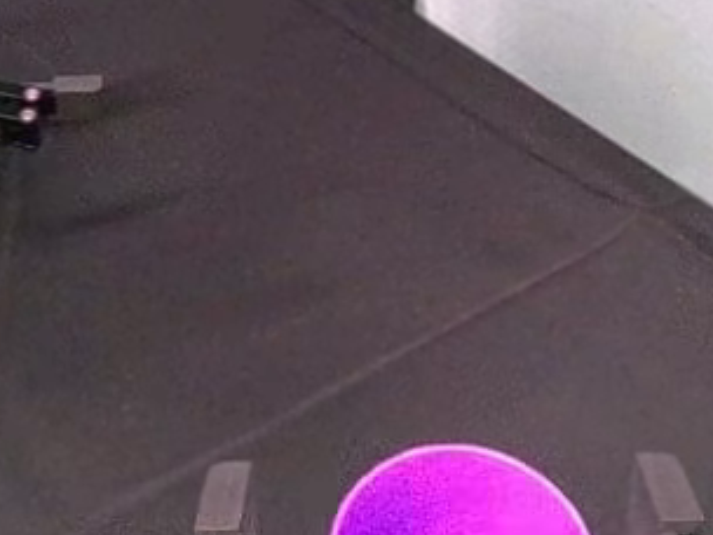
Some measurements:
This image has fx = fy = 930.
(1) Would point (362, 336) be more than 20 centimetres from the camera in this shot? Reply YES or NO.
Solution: YES
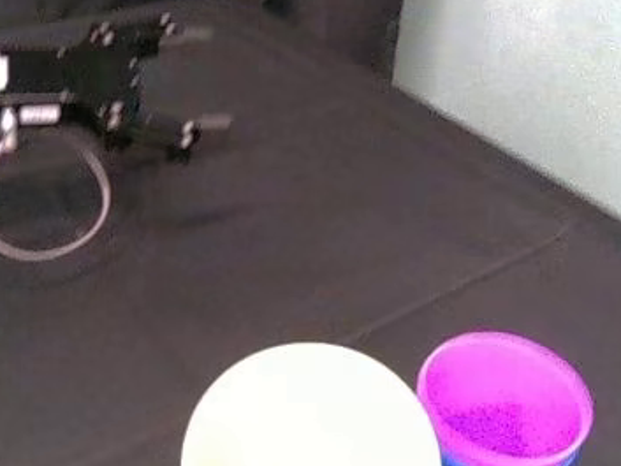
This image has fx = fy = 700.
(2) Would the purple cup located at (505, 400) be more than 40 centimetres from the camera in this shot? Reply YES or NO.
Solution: NO
